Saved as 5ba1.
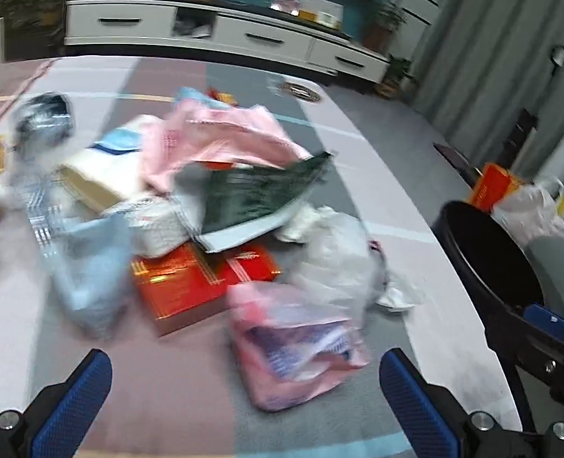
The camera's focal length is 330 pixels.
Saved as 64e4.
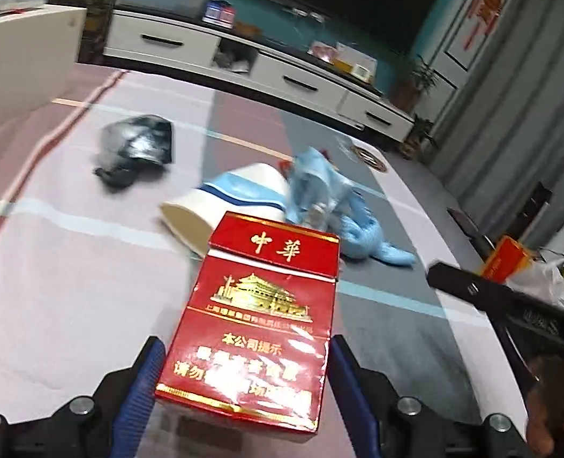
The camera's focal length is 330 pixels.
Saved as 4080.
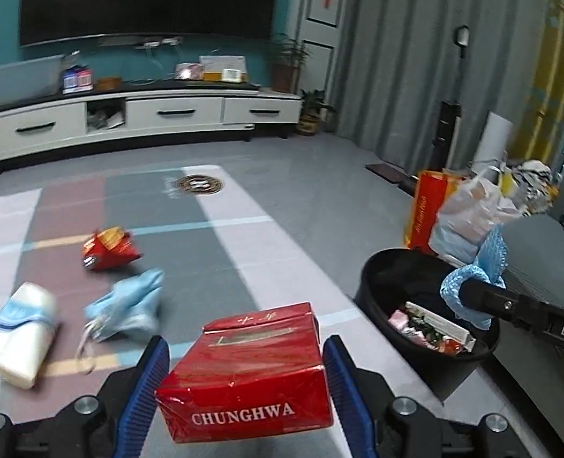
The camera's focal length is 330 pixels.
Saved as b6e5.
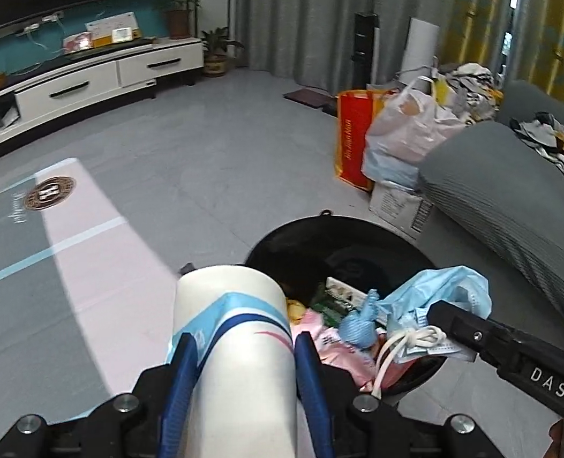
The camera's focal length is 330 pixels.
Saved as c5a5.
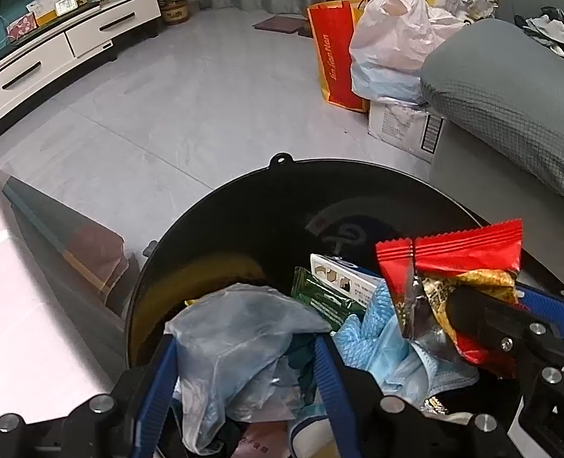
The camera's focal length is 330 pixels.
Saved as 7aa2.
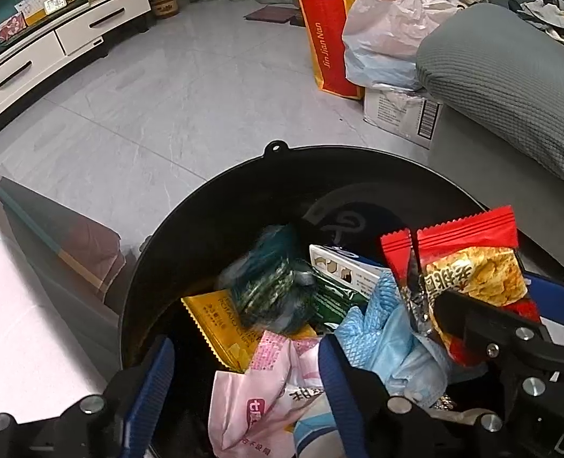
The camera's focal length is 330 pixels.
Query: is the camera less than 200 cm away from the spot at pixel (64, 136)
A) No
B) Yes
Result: B
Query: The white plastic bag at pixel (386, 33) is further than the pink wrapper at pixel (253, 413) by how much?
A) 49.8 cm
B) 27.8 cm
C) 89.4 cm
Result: A
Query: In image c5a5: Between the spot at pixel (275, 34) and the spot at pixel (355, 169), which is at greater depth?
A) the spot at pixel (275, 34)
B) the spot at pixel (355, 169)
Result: A
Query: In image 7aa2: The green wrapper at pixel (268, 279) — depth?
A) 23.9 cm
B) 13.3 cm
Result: A
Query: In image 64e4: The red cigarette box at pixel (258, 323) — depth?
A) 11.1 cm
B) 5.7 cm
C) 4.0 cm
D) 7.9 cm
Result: A
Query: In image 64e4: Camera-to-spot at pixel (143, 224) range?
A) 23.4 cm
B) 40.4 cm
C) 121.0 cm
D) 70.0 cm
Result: A
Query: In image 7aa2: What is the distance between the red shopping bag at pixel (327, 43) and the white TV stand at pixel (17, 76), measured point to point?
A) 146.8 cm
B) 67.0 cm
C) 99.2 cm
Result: A
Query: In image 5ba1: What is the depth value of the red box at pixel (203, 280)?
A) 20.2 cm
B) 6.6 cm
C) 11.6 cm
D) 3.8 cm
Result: A
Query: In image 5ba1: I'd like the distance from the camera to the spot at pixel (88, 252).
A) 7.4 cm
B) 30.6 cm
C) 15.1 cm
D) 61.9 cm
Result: C
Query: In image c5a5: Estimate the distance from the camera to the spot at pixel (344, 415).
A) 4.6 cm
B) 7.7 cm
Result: B
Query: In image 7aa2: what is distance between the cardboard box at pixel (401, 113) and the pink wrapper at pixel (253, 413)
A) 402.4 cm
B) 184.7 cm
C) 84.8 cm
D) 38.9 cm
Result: C
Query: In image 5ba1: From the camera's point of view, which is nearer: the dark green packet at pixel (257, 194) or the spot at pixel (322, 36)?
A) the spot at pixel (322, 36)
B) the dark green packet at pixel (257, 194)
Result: B
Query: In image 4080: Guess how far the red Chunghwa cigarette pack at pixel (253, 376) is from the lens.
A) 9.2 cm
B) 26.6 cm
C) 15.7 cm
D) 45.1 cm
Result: A
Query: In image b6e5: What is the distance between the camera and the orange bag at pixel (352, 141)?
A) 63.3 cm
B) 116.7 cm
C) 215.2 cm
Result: B
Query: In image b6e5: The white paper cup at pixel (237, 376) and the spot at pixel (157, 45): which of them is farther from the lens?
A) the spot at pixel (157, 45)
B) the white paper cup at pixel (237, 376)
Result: A
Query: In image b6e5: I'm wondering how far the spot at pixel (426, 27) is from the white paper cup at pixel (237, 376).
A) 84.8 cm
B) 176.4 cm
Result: B
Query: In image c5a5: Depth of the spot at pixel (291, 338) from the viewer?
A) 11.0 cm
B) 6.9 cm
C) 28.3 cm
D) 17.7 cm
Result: A
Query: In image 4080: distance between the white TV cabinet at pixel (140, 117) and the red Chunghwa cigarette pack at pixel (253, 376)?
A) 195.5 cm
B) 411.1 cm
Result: A
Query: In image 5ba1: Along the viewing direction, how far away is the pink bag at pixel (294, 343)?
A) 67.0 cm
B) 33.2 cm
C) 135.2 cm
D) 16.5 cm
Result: D
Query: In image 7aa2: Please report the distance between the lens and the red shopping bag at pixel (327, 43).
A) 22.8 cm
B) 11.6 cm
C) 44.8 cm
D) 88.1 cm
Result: D
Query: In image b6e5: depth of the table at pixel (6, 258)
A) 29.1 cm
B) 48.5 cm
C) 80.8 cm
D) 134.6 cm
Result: A
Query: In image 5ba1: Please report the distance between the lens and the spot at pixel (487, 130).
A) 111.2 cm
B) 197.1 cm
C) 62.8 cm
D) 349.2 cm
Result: B
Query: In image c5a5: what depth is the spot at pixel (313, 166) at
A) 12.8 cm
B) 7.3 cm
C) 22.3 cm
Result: C
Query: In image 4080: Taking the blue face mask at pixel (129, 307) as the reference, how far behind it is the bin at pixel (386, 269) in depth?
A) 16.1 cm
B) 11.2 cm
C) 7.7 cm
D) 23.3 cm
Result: D
